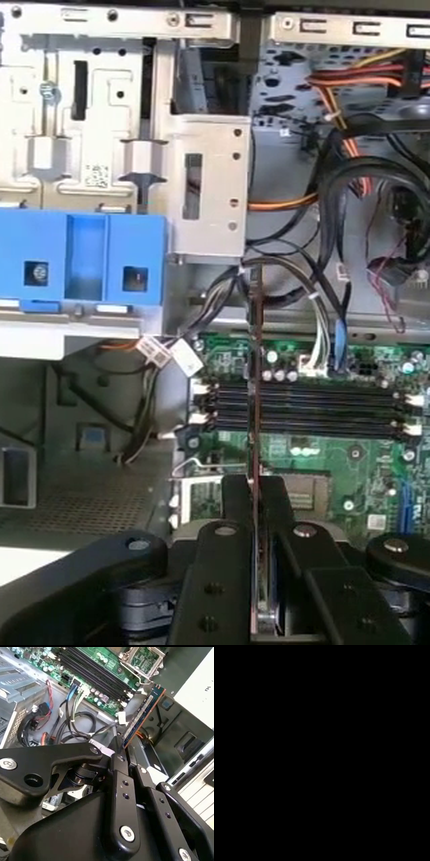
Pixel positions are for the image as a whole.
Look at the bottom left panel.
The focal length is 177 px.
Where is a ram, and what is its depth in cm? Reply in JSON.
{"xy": [143, 709], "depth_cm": 13.8}
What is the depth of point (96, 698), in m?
0.344
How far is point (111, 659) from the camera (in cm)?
32.0
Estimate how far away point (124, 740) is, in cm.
14.8
